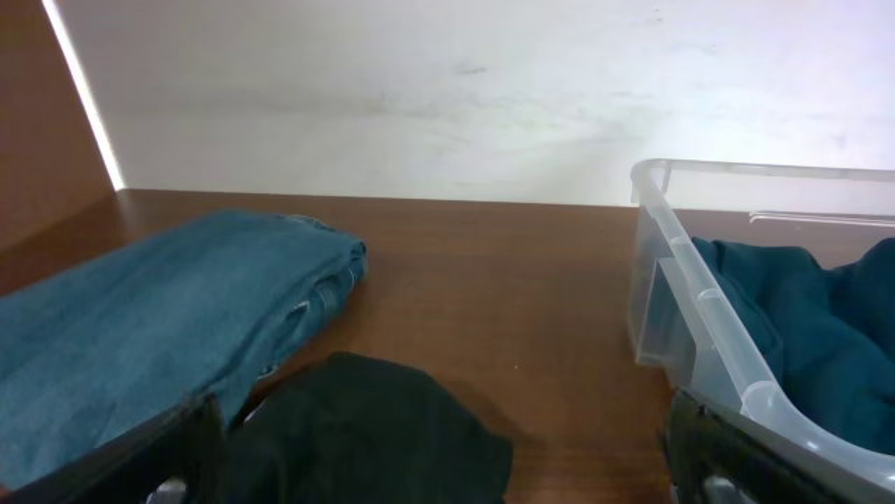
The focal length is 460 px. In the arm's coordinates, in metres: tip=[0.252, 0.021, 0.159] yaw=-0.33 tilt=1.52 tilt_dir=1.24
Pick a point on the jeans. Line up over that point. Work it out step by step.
Jeans: pixel (140, 336)
Where the gripper would land: below the picture
Gap right in the picture ≈ -0.201 m
Gap up in the picture ≈ 0.165 m
Picture right, in the arm's axes = (cos(yaw), sin(yaw)) = (cos(-0.33), sin(-0.33)) = (0.946, -0.324)
Picture up, in the arm's axes = (-sin(yaw), cos(yaw)) = (0.324, 0.946)
Move = gap right × picture right + gap up × picture up = -0.201 × (0.946, -0.324) + 0.165 × (0.324, 0.946) = (-0.137, 0.221) m
Goal = tip + move = (0.252, 0.021) + (-0.137, 0.221) = (0.115, 0.242) m
Distance to move = √((-0.137)² + 0.221²) = 0.260 m
Lined up before moving (within 0.02 m)? 0.260 ≥ 0.02, so no
